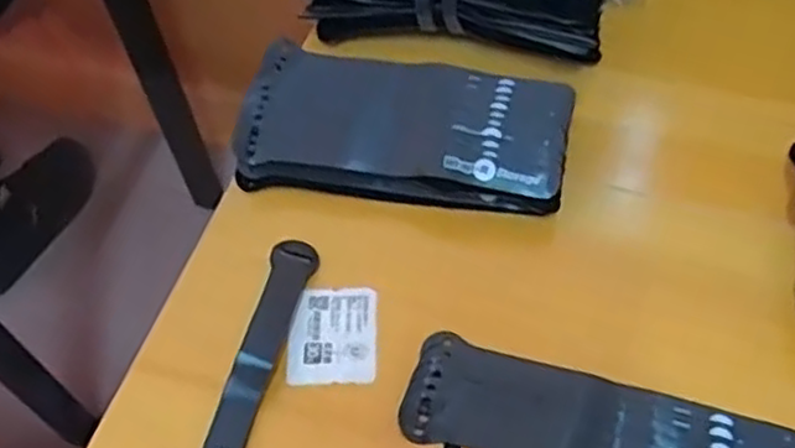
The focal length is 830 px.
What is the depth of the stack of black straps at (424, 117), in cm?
52.3
